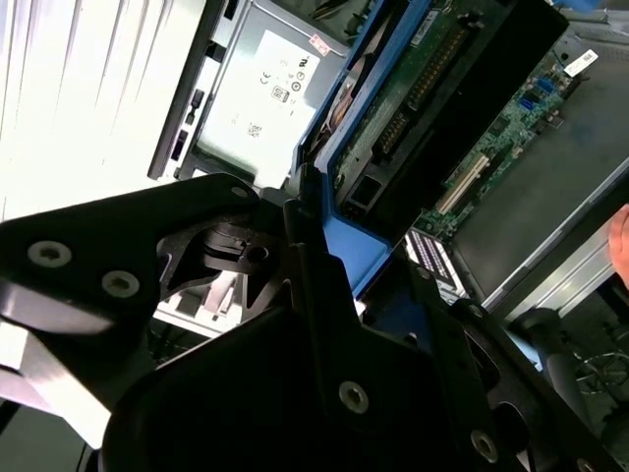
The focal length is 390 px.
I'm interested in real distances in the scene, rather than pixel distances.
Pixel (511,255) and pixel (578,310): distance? roughly 1660 millimeters
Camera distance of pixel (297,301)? Around 86 millimeters.
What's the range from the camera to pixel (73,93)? Maybe 442 millimeters.
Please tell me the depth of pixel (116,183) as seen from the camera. 500 millimeters from the camera.
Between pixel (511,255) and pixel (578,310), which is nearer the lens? Pretty sure it's pixel (511,255).
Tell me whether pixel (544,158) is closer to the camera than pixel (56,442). Yes.
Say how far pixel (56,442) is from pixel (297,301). That's roughly 1550 millimeters.
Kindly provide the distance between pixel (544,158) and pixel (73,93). It comes to 531 millimeters.
